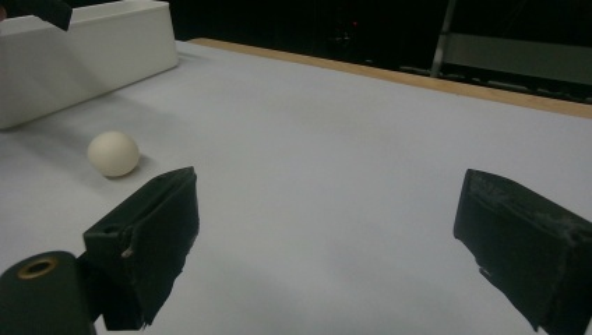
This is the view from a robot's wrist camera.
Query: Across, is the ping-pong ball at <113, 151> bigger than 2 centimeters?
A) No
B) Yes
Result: B
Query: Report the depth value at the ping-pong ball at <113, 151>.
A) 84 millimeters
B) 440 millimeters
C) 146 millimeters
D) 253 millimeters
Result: D
